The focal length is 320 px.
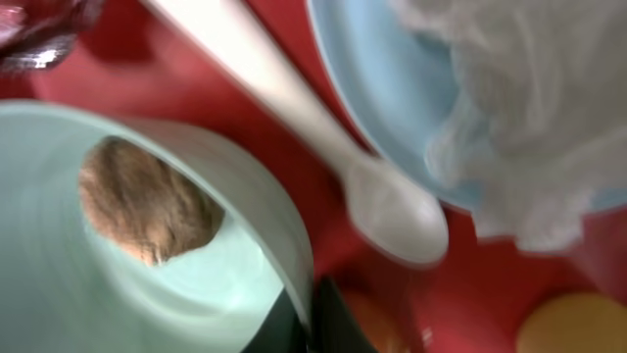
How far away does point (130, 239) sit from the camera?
4.43 inches

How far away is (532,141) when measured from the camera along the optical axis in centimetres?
12.4

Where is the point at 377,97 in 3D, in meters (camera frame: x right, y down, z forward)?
(0.023, -0.030, 0.118)

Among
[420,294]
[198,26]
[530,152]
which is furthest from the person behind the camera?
[420,294]

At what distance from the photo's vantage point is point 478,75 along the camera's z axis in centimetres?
11.5

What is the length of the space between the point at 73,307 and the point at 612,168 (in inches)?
8.42

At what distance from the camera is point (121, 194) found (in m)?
0.108

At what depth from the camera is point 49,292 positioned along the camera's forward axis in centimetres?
11.7

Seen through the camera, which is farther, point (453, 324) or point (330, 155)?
point (453, 324)

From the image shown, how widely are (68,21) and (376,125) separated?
11.1cm

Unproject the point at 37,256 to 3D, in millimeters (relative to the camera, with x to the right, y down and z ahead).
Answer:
(-103, 29, 116)

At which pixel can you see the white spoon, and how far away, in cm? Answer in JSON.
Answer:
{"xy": [323, 137], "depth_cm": 12.3}

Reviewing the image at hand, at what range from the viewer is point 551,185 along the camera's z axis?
4.82 inches

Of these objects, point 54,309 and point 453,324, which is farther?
point 453,324

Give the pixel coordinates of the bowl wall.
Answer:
[265, 226]

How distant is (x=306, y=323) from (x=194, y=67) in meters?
0.093

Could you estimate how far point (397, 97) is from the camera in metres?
0.119

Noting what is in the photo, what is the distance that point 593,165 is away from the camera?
123 millimetres
